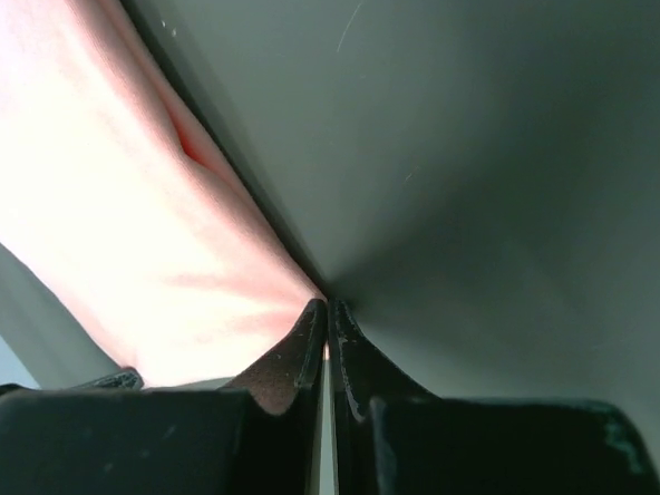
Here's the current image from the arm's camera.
Q1. closer one? the point at column 371, row 316 / the point at column 462, row 448
Answer in JSON.
A1. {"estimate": "point at column 462, row 448"}

Q2. camera to the point at column 452, row 316 distance pls
Use centimetres. Answer in JSON.
A2. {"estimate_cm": 12.2}

Q3. Give me the range from the camera to the point at column 420, row 67. Use centimetres. Answer in JSON.
A3. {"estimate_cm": 9.6}

Q4. How far would I have to move to get from the point at column 252, row 78 to the point at column 452, row 316 in a straight line, in centimetres? Answer in JSON.
A4. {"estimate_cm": 8.9}

Q5. From where this photo was taken, how far away is the point at column 159, row 251, in centimetres? Answer in JSON.
A5. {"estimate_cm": 17.7}

Q6. Camera-wise, the point at column 98, row 489 or the point at column 252, row 78, which is closer? Answer in JSON.
A6. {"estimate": "point at column 98, row 489"}

Q7. what's the real distance the point at column 371, row 316 to the point at column 159, row 251
Use centimetres. Answer in JSON.
A7. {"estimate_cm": 9.2}

Q8. Now find how far the point at column 98, row 489 is from the point at column 462, row 448. Use centimetres. Answer in JSON.
A8. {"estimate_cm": 2.6}

